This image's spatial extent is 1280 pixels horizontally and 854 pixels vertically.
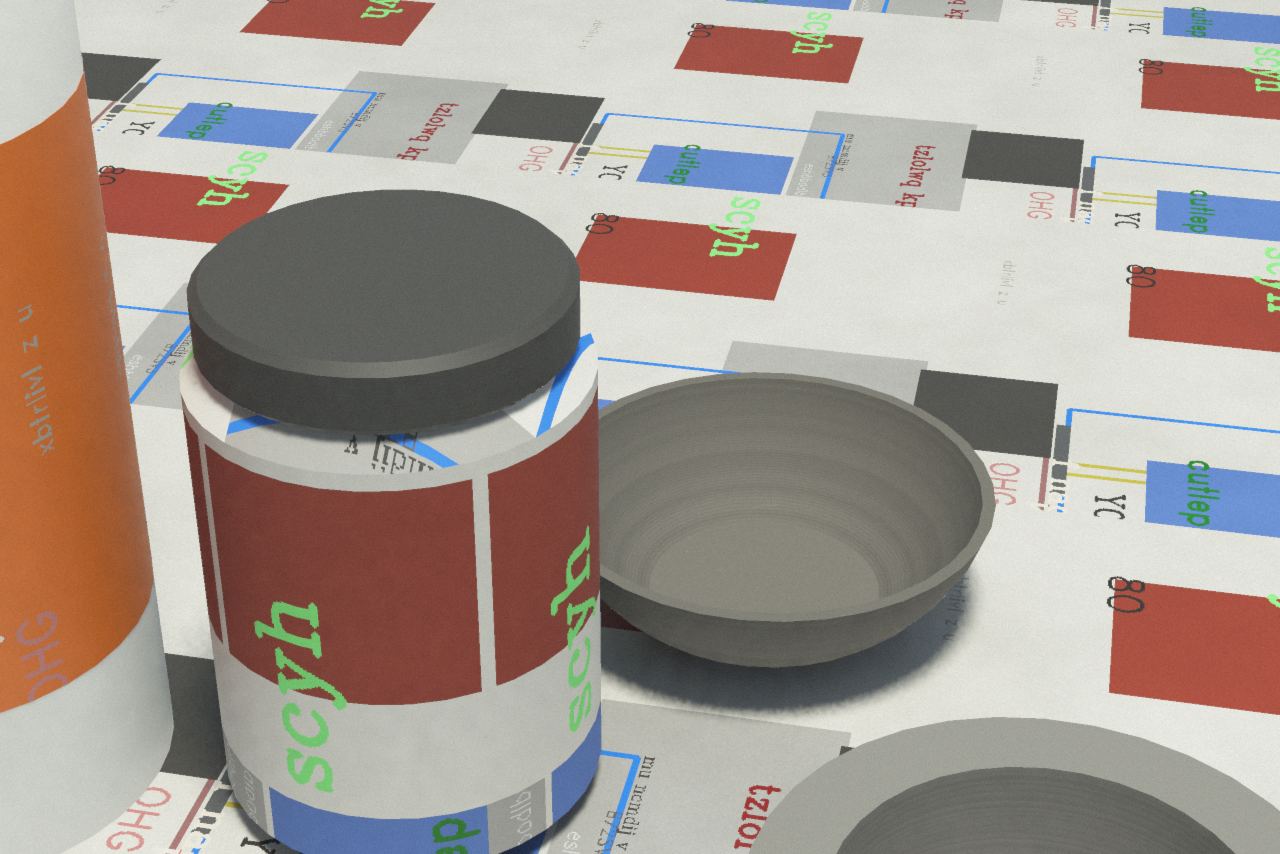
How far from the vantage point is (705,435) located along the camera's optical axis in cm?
55.8

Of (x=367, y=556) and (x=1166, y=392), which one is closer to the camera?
(x=367, y=556)

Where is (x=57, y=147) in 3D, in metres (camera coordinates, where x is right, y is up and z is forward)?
(-0.104, 0.050, 0.398)

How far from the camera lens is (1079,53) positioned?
0.83 m

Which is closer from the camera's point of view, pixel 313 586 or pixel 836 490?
pixel 313 586

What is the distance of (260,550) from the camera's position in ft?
1.35

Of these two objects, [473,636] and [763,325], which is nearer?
[473,636]

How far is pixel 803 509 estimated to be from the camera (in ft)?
1.82

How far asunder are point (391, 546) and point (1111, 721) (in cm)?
18.1

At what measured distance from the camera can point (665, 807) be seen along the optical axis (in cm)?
47.0

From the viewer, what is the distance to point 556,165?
29.20 inches

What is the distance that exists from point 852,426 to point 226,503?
0.632ft

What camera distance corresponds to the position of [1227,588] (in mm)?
538

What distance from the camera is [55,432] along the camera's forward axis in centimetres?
41.7

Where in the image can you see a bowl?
(782, 515)

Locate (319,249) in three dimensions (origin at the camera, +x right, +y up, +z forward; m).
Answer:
(-0.061, 0.034, 0.426)

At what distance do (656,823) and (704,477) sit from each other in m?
0.12

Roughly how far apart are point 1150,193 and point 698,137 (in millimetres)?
153
